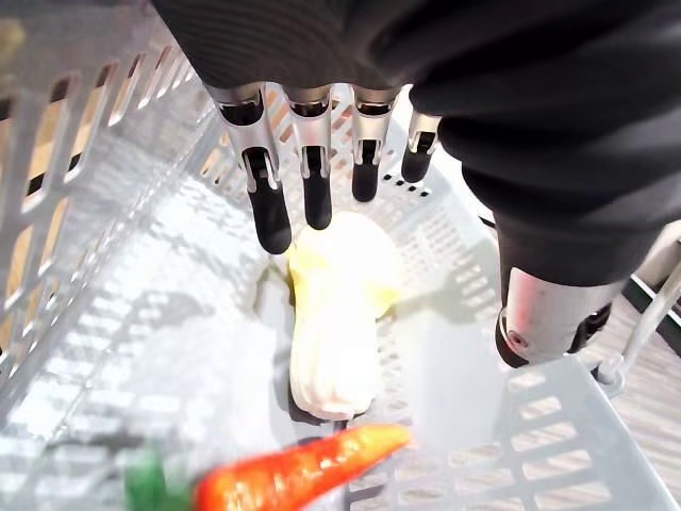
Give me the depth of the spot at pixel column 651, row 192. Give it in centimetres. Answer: 6.3 centimetres.
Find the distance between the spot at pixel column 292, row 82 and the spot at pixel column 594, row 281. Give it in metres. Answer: 0.092 metres.
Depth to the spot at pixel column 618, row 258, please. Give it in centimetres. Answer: 7.5 centimetres.
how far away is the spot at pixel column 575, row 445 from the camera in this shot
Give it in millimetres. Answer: 159 millimetres.
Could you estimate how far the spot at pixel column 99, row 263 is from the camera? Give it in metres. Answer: 0.203 metres.
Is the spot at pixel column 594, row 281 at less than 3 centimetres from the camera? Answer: No.
